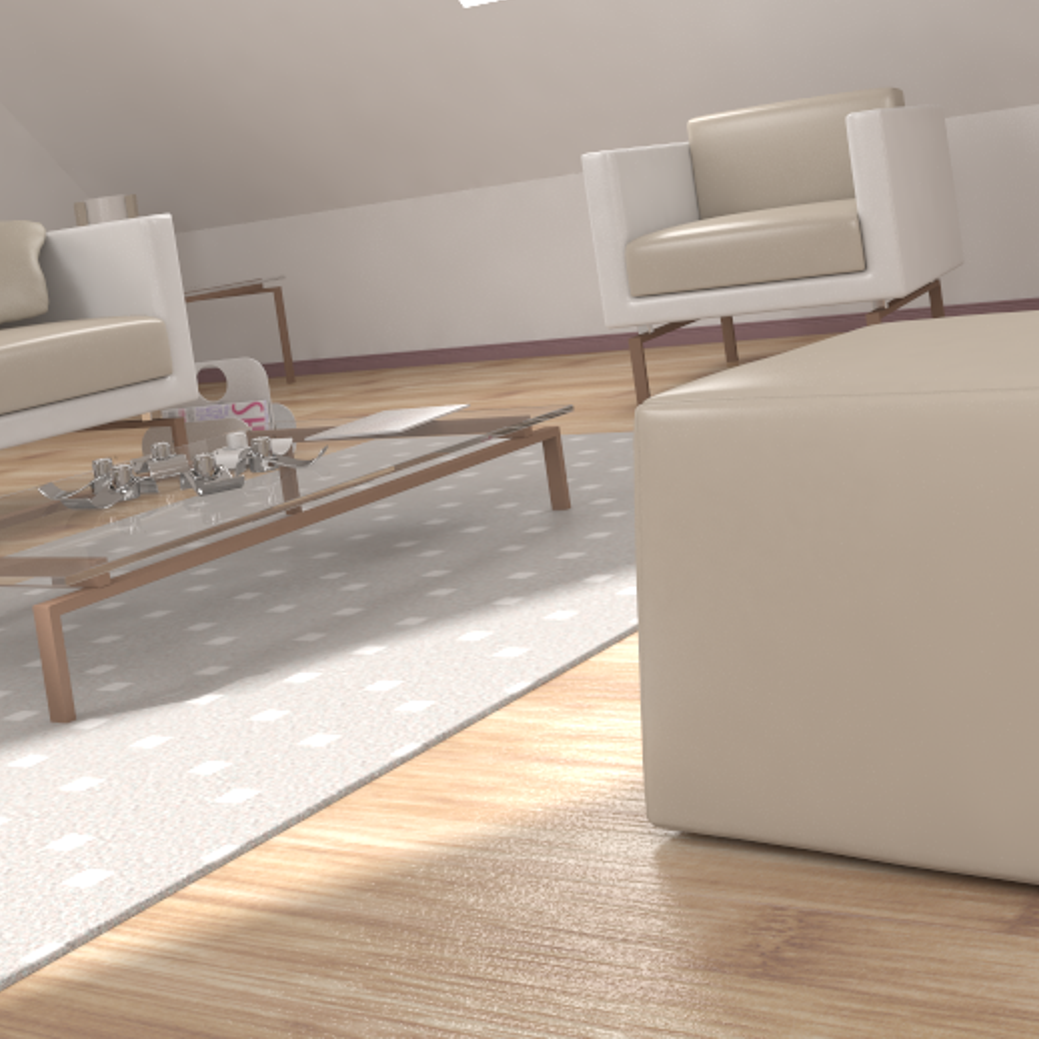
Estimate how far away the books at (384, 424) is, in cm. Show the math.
Opposite edges: (303, 441), (466, 405)
True span ≈ 30.2 cm
Span in pixels = √((466 − 303)² + (441 − 405)²) = 167 px
Focal length ≈ 1780 px
Distance = focal length × true span ÷ span in pixels = 1780 × 30.2 ÷ 167 = 321.9 cm
